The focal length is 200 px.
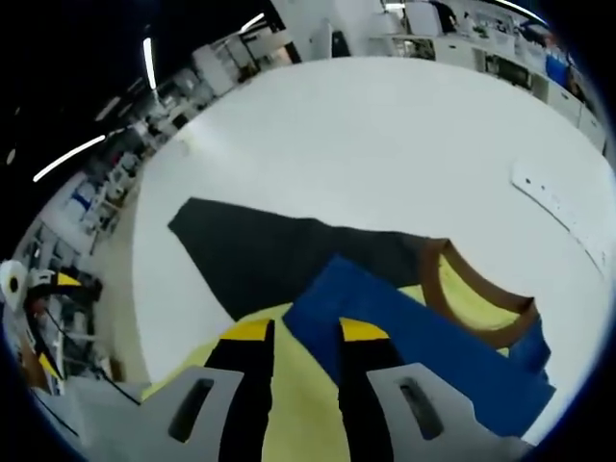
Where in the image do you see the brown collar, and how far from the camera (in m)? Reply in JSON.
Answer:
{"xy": [453, 289], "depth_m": 0.140}

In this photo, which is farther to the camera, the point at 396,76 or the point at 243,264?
the point at 396,76

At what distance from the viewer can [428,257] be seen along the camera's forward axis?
164mm

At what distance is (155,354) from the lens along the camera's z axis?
0.694 ft

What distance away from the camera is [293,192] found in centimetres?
28.5

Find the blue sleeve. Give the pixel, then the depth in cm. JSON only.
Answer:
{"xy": [404, 332], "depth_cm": 13.9}

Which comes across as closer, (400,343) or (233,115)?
(400,343)

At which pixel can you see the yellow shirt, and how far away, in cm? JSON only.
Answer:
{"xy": [297, 405], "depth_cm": 13.2}

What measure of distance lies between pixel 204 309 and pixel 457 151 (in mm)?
414

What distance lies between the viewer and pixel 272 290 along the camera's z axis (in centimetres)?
20.8

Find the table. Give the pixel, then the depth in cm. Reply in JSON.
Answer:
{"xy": [384, 144], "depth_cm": 27.4}

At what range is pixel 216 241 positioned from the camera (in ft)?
0.943

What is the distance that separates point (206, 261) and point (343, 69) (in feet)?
2.633

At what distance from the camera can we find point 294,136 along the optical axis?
381 mm

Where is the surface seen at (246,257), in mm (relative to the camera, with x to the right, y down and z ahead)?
(-72, 33, 246)

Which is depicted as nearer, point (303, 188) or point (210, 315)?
point (210, 315)

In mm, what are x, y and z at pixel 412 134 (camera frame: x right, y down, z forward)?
(173, -156, 267)

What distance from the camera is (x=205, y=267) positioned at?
266 millimetres

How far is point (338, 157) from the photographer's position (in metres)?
0.293

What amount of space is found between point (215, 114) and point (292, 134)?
31.27 inches

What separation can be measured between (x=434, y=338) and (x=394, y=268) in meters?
0.076

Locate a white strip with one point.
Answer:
(568, 218)
